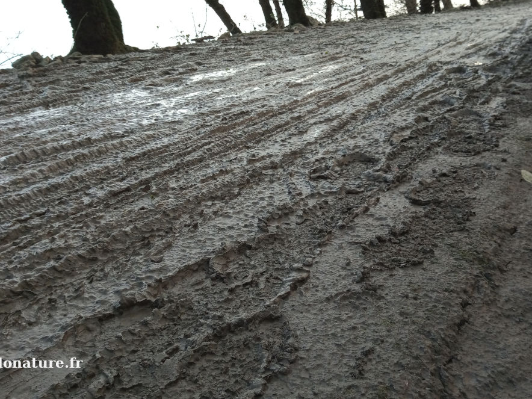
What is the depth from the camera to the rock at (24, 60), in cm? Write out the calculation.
Edge pixels: (11, 66), (40, 55)
Real size parallel to the image plane ≈ 34.0 cm
Size in the image = √((40 - 11)² + (66 - 55)²) = 31 px
Focal length ≈ 430 px
Distance = focal length × real size / size in the image = 430 × 34.0 / 31 = 471.6 cm
